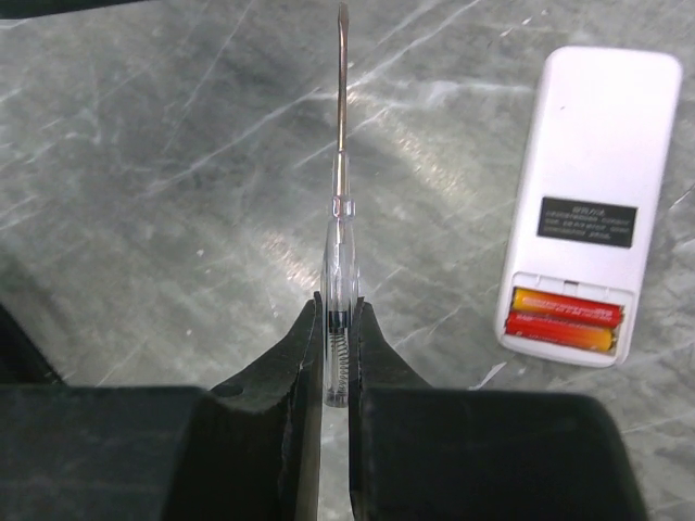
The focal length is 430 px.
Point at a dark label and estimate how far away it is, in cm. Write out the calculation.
Location: (580, 221)
Edge pixels: (540, 215), (633, 228)
Apparent size = √((633 − 540)² + (228 − 215)²) = 94 px
Real size ≈ 3.6 cm
Depth = focal length × real size ÷ apparent size = 430 × 3.6 ÷ 94 = 16.5 cm
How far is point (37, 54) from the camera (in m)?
0.26
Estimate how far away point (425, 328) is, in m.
0.21
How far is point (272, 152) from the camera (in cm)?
22.4
